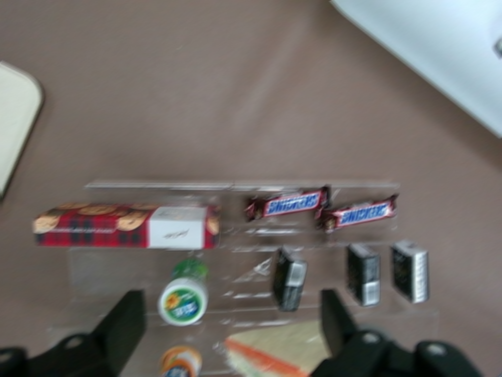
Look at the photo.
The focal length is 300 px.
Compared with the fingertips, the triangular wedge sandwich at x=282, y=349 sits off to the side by 4.2 cm to the right.
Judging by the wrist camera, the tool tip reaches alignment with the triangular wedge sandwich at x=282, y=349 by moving down.
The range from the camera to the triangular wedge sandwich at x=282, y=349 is 35.1 cm.
